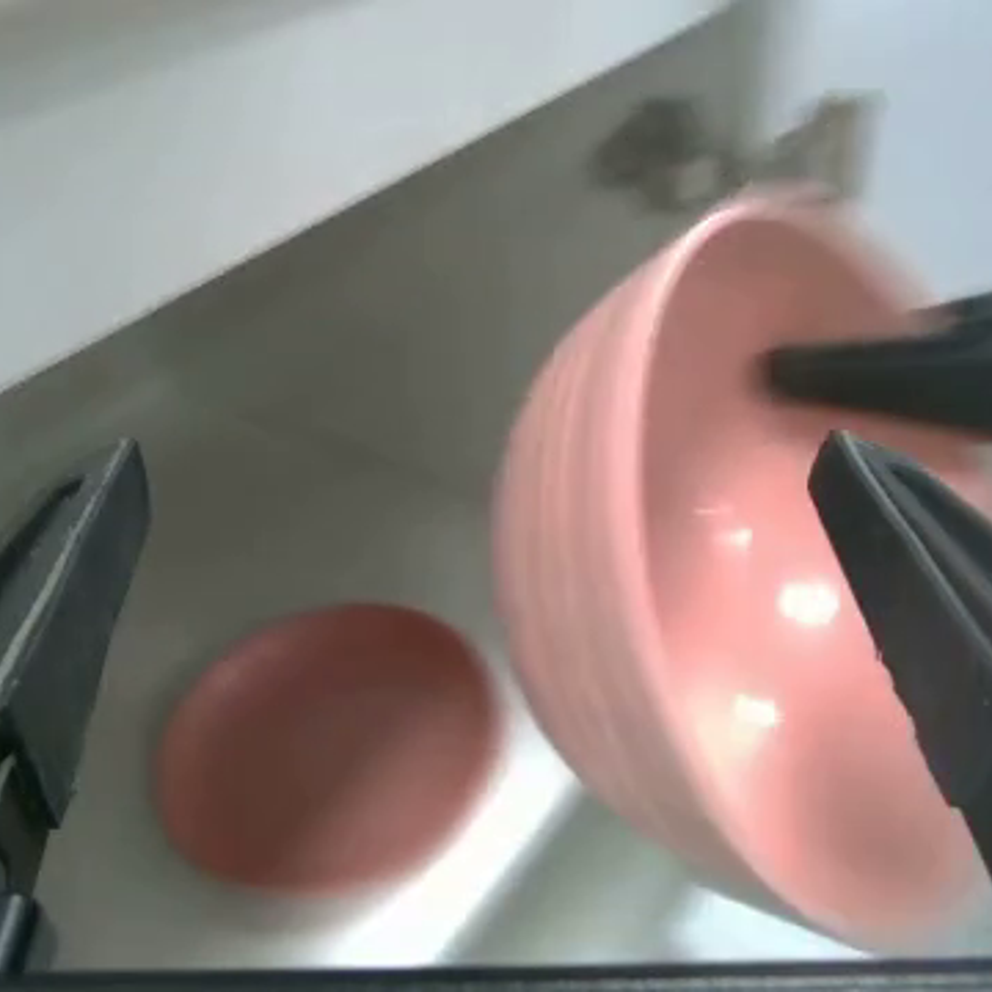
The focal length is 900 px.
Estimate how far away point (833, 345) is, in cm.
19.7
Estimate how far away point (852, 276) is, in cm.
18.9
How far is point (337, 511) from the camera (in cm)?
62.3
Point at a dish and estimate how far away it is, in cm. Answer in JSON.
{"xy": [326, 745], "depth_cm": 44.4}
